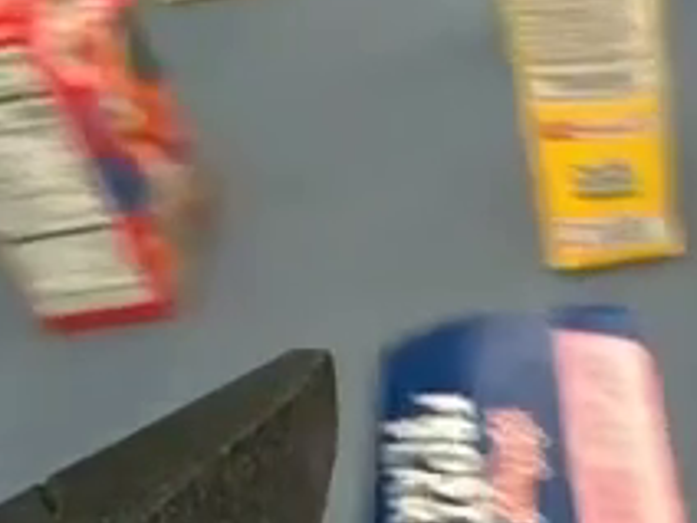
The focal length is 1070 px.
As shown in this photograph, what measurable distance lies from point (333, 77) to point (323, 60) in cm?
1.8

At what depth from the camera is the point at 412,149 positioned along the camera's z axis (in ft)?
1.379

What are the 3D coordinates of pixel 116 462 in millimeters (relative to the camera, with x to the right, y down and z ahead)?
(-16, 15, 84)

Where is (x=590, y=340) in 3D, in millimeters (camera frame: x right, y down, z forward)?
(34, 11, 147)

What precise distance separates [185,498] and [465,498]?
0.058 meters

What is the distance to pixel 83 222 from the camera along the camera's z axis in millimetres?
364

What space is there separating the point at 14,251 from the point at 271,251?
81 millimetres

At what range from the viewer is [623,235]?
1.108 feet

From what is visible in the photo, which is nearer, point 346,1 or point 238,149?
point 238,149

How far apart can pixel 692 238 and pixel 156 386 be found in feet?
0.594

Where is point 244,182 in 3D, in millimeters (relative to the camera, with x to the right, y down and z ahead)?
(-37, -31, 428)

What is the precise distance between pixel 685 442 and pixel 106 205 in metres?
0.195

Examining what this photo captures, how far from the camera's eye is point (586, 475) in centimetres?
12.8

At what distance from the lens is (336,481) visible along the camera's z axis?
1.023ft

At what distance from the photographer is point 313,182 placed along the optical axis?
1.375 feet

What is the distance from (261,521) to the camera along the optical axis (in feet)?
0.298

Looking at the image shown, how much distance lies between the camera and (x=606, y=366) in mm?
143

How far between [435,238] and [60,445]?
0.134 m

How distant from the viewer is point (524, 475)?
0.130 meters
